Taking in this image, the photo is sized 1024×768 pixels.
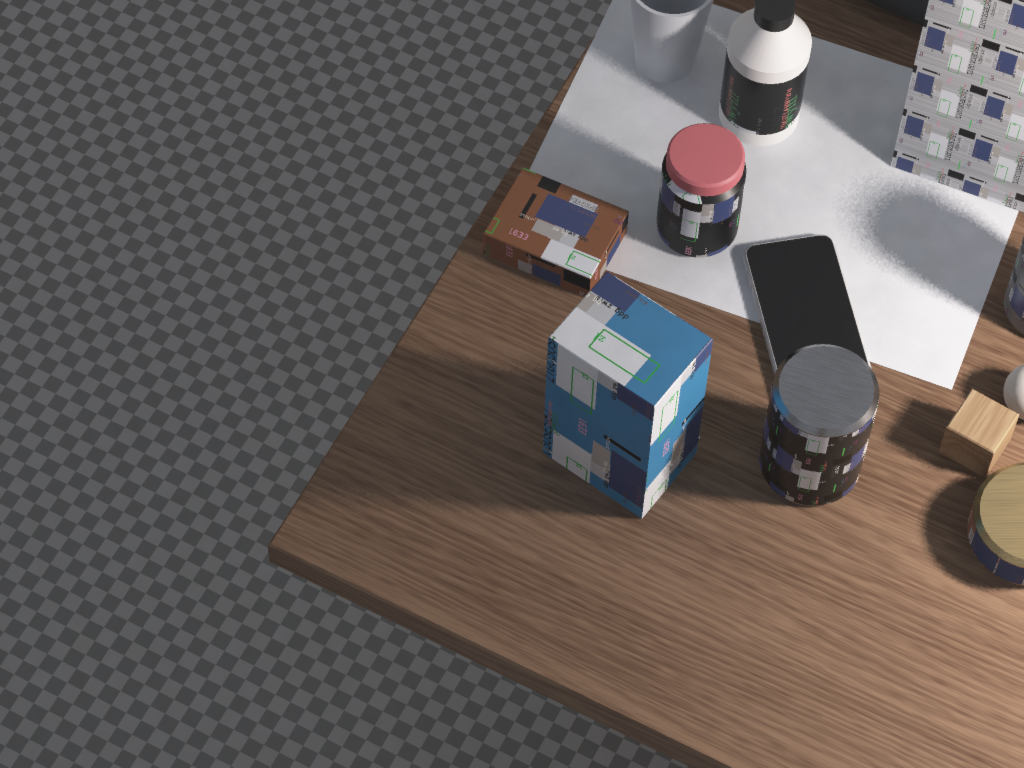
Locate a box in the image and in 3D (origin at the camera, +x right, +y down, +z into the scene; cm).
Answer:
(625, 393), at (7.6, 0.6, 181.4)

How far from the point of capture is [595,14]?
3.021 m

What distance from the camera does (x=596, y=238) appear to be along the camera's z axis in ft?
6.646

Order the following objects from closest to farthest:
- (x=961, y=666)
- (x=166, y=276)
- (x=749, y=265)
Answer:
(x=961, y=666) → (x=749, y=265) → (x=166, y=276)

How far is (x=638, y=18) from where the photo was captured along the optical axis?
2072mm

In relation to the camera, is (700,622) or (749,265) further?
(749,265)

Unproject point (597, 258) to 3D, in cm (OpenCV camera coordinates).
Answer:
(6.4, -9.3, 201.7)

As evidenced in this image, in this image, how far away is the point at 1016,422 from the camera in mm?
1954

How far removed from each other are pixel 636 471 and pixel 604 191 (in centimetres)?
28.4

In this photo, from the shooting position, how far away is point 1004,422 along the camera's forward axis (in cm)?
194.0

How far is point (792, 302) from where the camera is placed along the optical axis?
6.641 ft

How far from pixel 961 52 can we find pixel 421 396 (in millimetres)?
463

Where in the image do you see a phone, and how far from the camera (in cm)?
(802,296), 202.7 cm

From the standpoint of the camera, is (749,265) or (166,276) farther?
(166,276)

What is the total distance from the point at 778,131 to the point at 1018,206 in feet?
0.629

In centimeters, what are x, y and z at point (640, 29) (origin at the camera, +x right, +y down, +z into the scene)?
(9.9, -27.2, 208.3)

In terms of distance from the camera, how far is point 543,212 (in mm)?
2037

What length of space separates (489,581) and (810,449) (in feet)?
0.803

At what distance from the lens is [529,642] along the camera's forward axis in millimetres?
1891
